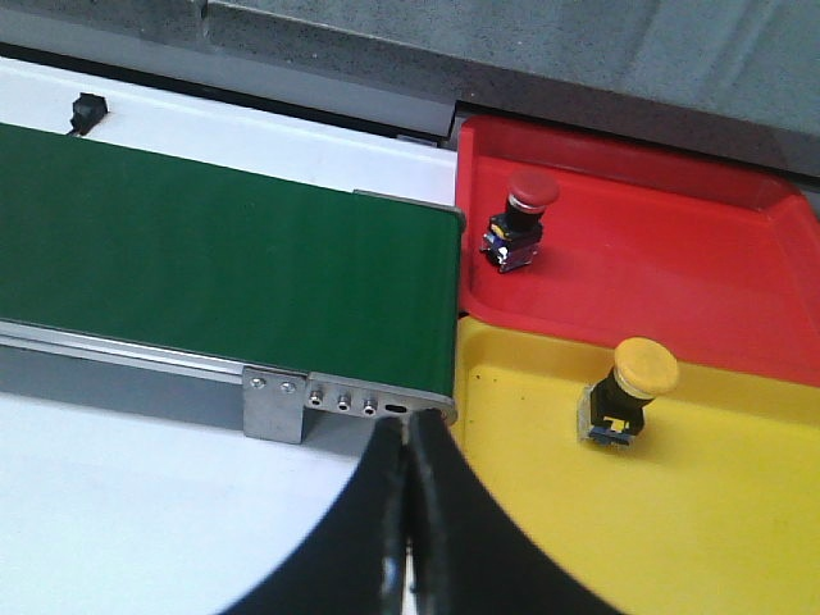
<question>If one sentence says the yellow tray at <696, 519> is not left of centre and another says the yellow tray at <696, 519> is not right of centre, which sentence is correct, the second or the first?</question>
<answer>the first</answer>
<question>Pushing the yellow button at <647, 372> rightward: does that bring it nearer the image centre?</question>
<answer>no</answer>
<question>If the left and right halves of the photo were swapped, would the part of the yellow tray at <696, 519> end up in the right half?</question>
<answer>no</answer>
